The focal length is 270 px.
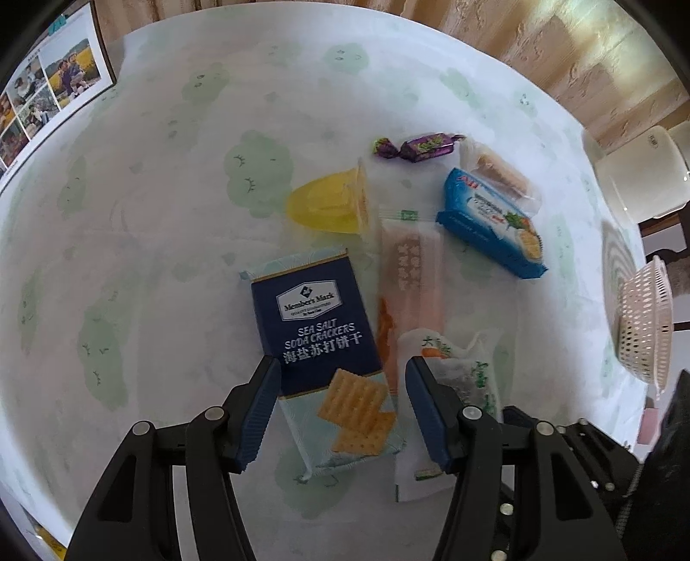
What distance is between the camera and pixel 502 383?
156mm

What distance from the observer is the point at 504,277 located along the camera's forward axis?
168 millimetres

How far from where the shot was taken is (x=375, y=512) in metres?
0.13

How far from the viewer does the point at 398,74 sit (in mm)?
185

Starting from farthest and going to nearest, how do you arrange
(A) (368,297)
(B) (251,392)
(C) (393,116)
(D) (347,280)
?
(C) (393,116) → (A) (368,297) → (D) (347,280) → (B) (251,392)

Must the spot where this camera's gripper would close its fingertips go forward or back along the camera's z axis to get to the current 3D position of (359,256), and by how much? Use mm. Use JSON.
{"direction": "forward", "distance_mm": 21}

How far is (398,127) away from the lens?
172 mm

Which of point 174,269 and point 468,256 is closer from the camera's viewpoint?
point 174,269

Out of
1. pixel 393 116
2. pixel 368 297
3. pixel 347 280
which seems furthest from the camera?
pixel 393 116

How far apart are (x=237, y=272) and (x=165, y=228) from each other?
59 mm

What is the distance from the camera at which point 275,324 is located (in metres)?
0.12

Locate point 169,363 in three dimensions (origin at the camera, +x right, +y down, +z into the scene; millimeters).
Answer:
(-99, 40, 124)

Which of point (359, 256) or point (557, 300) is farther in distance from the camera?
point (557, 300)

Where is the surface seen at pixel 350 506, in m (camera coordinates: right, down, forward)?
(0.004, 0.133, 0.127)

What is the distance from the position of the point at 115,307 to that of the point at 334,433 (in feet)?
0.49

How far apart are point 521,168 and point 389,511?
0.30m

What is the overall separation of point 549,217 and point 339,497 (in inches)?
11.27

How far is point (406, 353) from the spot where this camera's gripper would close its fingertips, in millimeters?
34

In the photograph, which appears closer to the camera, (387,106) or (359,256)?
(359,256)

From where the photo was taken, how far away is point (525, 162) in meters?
0.20

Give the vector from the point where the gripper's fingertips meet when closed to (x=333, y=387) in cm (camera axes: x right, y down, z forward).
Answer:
(-0.5, 1.0, -0.9)

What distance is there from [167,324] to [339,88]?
0.21 metres

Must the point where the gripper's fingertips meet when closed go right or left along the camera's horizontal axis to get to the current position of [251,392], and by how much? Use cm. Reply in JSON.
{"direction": "left", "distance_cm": 3.3}

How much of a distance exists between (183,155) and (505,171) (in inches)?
9.49

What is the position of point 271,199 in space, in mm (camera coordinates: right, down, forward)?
(-43, -56, 148)

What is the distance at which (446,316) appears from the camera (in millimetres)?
156

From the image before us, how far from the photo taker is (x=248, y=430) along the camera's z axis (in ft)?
0.23
